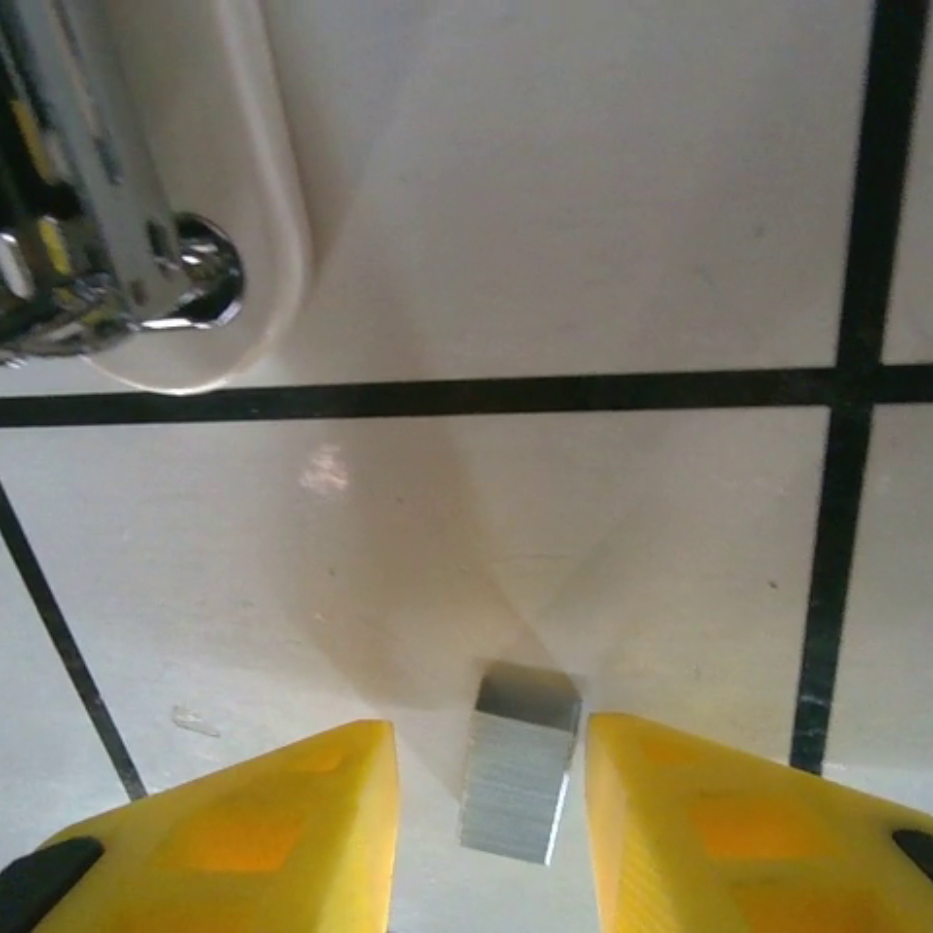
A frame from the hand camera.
the staples aperture needed:
13 millimetres
distant one of the staples, the stapler:
the staples
